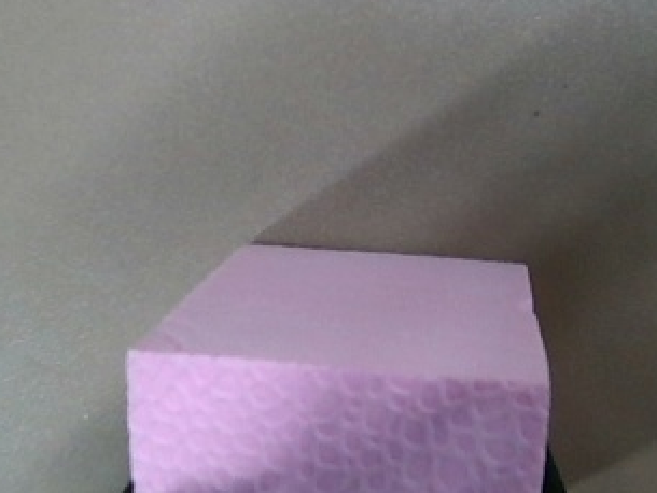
Prompt: please estimate depth for the point at (31, 164)
(Unit: cm)
Response: 19.0 centimeters

Prompt: what is distance of the point at (128, 270) to the camera
(Unit: cm)
Response: 19.2 centimeters

Prompt: How much distance separates the camera from the point at (597, 444) in cm?
Response: 18.0 centimeters

Prompt: Estimate depth: the point at (78, 57). (Unit: cm)
Response: 18.1 centimeters

Prompt: What's the camera-distance offset of the point at (584, 444) beyond the point at (315, 291) in cm?
Response: 2.7 centimeters

Prompt: Length of the straight line joining the point at (78, 57) and the point at (128, 270) in cm?
Response: 4.8 centimeters

